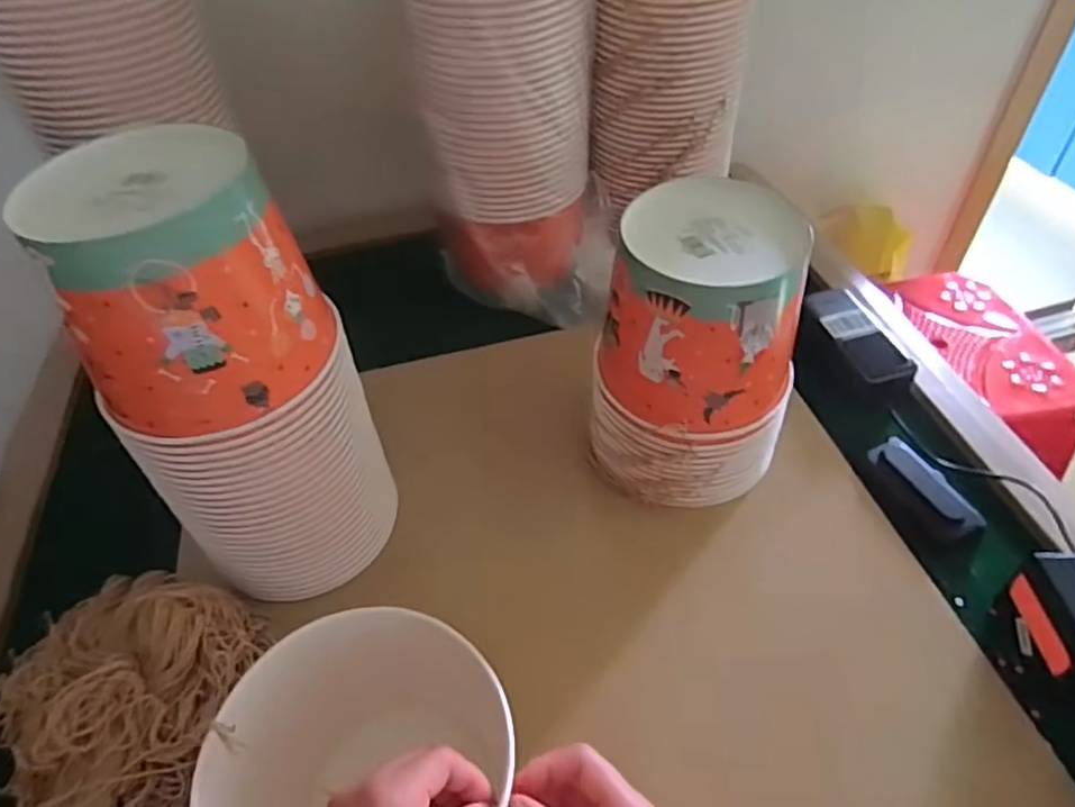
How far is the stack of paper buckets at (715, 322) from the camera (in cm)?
54.9
